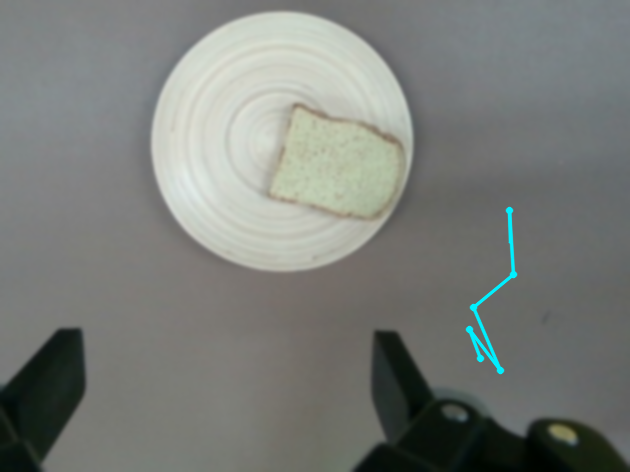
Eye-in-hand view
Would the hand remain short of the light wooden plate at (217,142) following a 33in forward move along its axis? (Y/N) N.
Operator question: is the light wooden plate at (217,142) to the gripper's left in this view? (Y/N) Y.
